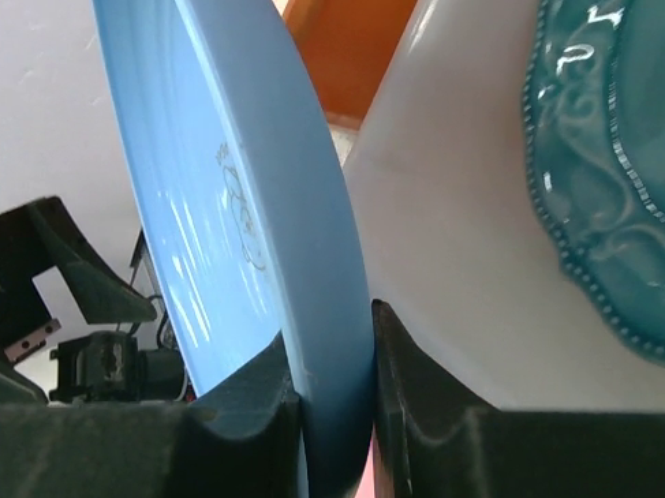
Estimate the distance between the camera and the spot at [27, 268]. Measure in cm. ~38.6cm
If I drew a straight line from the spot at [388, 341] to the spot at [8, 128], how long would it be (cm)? ~77.7cm
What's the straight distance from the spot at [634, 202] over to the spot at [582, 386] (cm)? ~6.9cm
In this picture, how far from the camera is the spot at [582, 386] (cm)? ~19.1cm
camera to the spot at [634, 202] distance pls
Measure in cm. ~18.6cm
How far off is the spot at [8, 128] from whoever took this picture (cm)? ~72.2cm
